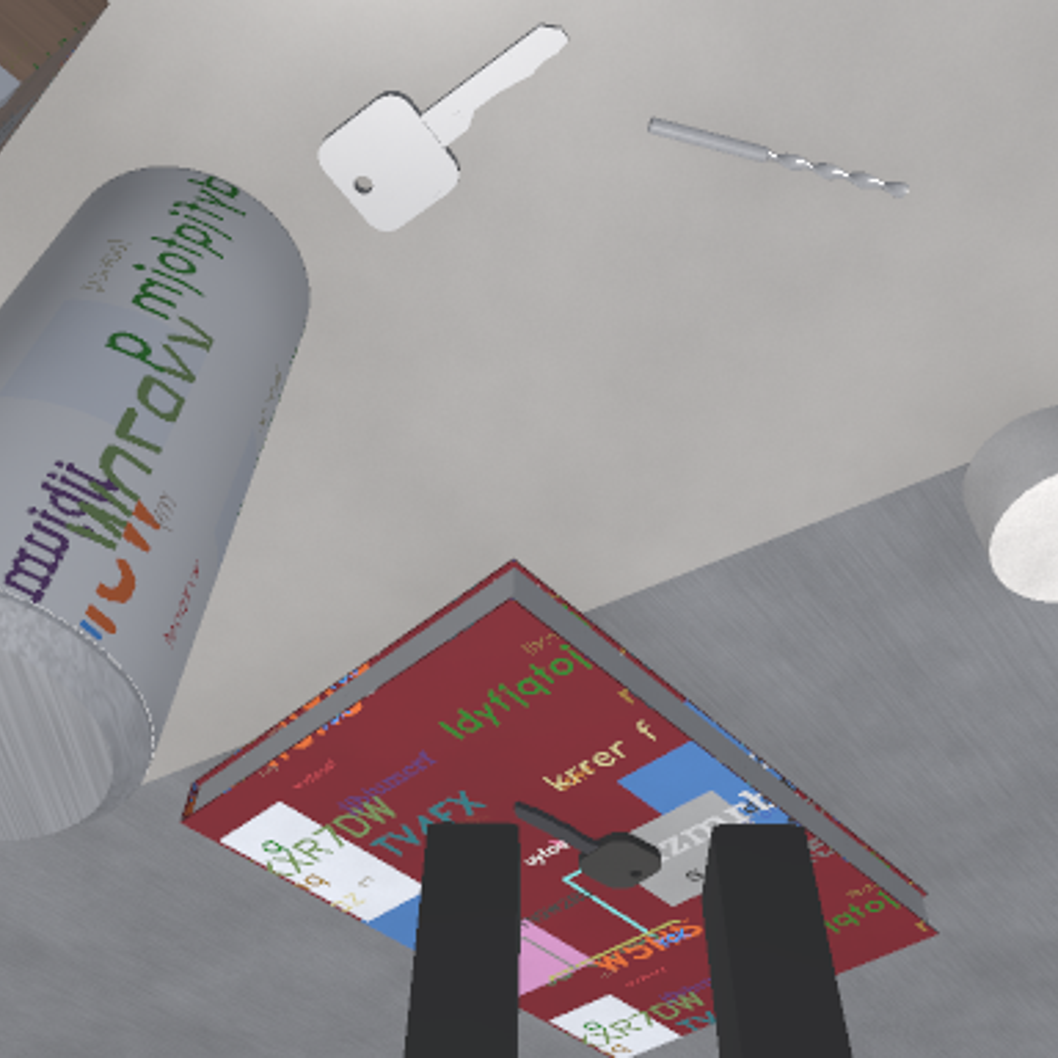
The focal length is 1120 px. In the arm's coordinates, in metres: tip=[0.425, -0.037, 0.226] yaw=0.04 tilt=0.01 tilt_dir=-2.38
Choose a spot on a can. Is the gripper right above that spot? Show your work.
Can: at (61, 516)
Where the gripper would land: (587, 211)
Gap right in the picture ≈ -0.073 m
Gap up in the picture ≈ 0.007 m, after correcting for the viewing angle (in raw pixels, the point is below the landing spot)
Picture right, in the arm's axes = (cos(yaw), sin(yaw)) = (cos(0.04), sin(0.04)) = (0.999, 0.040)
Picture up, in the arm's axes = (-sin(yaw), cos(yaw)) = (-0.040, 0.999)
Move = gap right * picture right + gap up * picture up = -0.073 * (0.999, 0.040) + 0.007 * (-0.040, 0.999) = (-0.073, 0.004) m
Goal = tip + move = (0.425, -0.037) + (-0.073, 0.004) = (0.352, -0.033) m
Distance to move = sqrt((-0.073)^2 + 0.004^2) = 0.073 m
Lined up (within 0.02 m)? 0.073 >= 0.02, so no
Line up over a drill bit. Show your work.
Drill bit: at (764, 155)
Where the gripper would land: (587, 211)
Gap right in the picture ≈ 0.036 m
Gap up in the picture ≈ 0.014 m
Picture right, in the arm's axes = (cos(yaw), sin(yaw)) = (cos(0.04), sin(0.04)) = (0.999, 0.040)
Picture up, in the arm's axes = (-sin(yaw), cos(yaw)) = (-0.040, 0.999)
Move = gap right * picture right + gap up * picture up = 0.036 * (0.999, 0.040) + 0.014 * (-0.040, 0.999) = (0.035, 0.015) m
Goal = tip + move = (0.425, -0.037) + (0.035, 0.015) = (0.460, -0.022) m
Distance to move = sqrt(0.035^2 + 0.015^2) = 0.038 m
Lined up already (within 0.02 m)? 0.038 >= 0.02, so no
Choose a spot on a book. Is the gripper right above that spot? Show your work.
Book: at (566, 753)
Where the gripper would land: (587, 211)
Gap right in the picture ≈ -0.003 m
Gap up in the picture ≈ -0.161 m
Picture right, in the arm's axes = (cos(yaw), sin(yaw)) = (cos(0.04), sin(0.04)) = (0.999, 0.040)
Picture up, in the arm's axes = (-sin(yaw), cos(yaw)) = (-0.040, 0.999)
Move = gap right * picture right + gap up * picture up = -0.003 * (0.999, 0.040) + (-0.161) * (-0.040, 0.999) = (0.003, -0.161) m
Goal = tip + move = (0.425, -0.037) + (0.003, -0.161) = (0.428, -0.198) m
Distance to move = sqrt(0.003^2 + (-0.161)^2) = 0.161 m
Lined up (within 0.02 m)? 0.161 >= 0.02, so no
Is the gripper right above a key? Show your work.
Key: at (420, 139)
Where the gripper would land: (587, 211)
Gap right in the picture ≈ -0.034 m
Gap up in the picture ≈ 0.017 m
Picture right, in the arm's axes = (cos(yaw), sin(yaw)) = (cos(0.04), sin(0.04)) = (0.999, 0.040)
Picture up, in the arm's axes = (-sin(yaw), cos(yaw)) = (-0.040, 0.999)
Move = gap right * picture right + gap up * picture up = -0.034 * (0.999, 0.040) + 0.017 * (-0.040, 0.999) = (-0.035, 0.016) m
Goal = tip + move = (0.425, -0.037) + (-0.035, 0.016) = (0.390, -0.021) m
Distance to move = sqrt((-0.035)^2 + 0.016^2) = 0.038 m
Lined up (within 0.02 m)? 0.038 >= 0.02, so no
